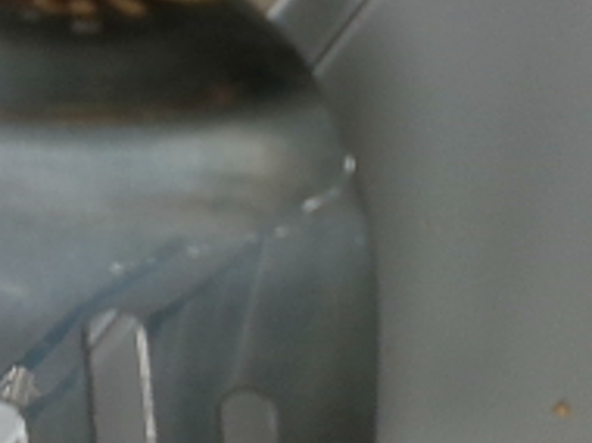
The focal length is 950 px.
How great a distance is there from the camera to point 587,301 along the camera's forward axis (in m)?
0.15

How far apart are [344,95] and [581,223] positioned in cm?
4.1

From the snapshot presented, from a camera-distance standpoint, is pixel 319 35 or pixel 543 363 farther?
pixel 543 363

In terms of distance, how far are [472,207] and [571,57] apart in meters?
0.03

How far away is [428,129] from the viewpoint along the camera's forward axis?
133 mm

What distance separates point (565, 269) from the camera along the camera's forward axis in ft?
0.47

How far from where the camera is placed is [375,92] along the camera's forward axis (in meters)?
0.13

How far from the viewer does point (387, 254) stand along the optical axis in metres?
0.14

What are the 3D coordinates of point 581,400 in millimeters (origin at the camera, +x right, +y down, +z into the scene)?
(44, 27, 152)

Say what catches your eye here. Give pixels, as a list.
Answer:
- spatula blade [88,229]

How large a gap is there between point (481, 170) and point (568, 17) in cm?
2.4

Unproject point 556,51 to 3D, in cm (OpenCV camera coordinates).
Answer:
(3.6, -2.4, 13.3)

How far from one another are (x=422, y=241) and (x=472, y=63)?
26mm

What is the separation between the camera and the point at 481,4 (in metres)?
0.13

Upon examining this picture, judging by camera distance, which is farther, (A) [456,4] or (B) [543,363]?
(B) [543,363]

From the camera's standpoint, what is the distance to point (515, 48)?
13.1 centimetres

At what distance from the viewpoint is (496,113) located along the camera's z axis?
13.4 centimetres
